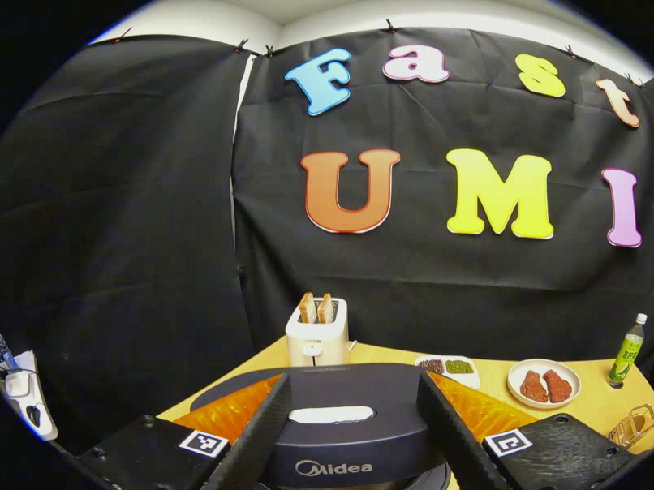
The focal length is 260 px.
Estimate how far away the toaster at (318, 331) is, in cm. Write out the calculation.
Physical size: about 11.8 cm
Endpoints: (285, 333), (347, 331)
Size in the image = sqrt((347 - 285)^2 + (333 - 331)^2) = 62 px
Depth = focal length * physical size / size in the image = 260 * 11.8 / 62 = 49.5 cm
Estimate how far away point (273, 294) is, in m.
0.85
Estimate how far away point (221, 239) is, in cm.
78.8
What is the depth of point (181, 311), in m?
0.69
